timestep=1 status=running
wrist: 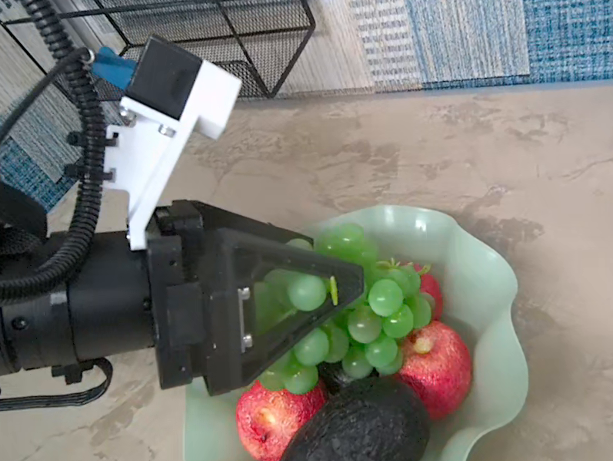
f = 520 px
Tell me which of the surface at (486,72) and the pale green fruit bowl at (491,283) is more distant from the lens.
surface at (486,72)
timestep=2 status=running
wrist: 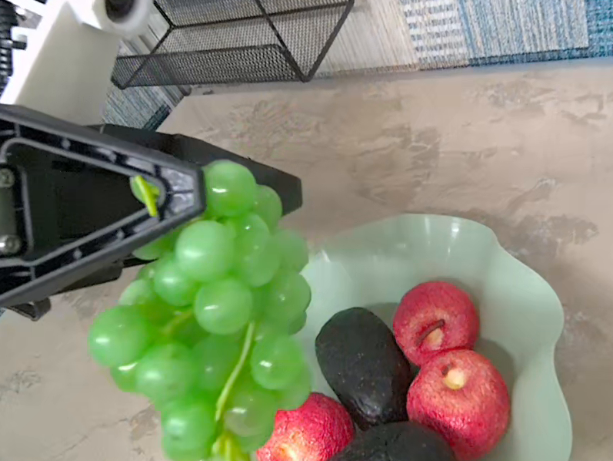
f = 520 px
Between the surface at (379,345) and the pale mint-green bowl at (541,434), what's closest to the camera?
pale mint-green bowl at (541,434)
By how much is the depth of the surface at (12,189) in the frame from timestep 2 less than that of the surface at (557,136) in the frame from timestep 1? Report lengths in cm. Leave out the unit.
24.9
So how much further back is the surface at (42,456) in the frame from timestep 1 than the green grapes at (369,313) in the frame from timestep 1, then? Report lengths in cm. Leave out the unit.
17.1
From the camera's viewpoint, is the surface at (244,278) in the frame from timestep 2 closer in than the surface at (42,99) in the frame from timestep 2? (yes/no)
Yes.
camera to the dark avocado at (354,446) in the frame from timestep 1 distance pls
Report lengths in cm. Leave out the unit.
26.8
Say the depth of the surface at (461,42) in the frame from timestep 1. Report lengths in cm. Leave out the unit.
56.3
